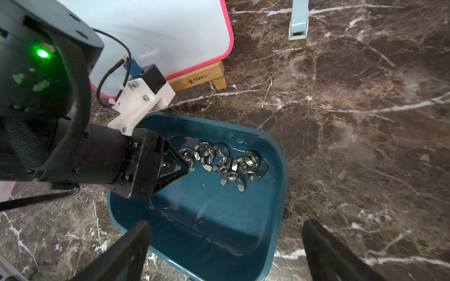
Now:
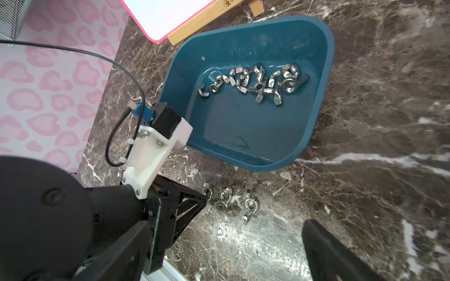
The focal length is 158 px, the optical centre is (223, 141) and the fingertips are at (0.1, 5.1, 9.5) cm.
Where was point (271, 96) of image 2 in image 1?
[235, 182]
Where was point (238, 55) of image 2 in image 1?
[202, 133]
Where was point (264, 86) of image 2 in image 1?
[228, 168]
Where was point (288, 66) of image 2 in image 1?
[249, 153]
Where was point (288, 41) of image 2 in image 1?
[248, 139]
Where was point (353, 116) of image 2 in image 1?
[304, 213]
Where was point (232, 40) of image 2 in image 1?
[197, 126]
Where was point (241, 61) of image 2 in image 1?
[206, 137]
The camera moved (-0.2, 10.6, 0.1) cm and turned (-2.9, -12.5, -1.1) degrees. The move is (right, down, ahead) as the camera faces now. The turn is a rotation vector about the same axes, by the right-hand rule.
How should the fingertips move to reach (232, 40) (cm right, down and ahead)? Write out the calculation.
Match in image 1: (197, 126)
Lens distortion: small, but non-square pixels can throw off triangulation
Depth by eye ≈ 23.4 cm
Right of the camera ≈ 1.4 cm
Down from the camera ≈ -13.9 cm
From the fingertips = (right, down, depth) - fingertips = (1.4, -13.9, 23.4) - (0.1, 5.1, 9.5) = (1.3, -19.0, 13.9) cm
Between the fingers? no
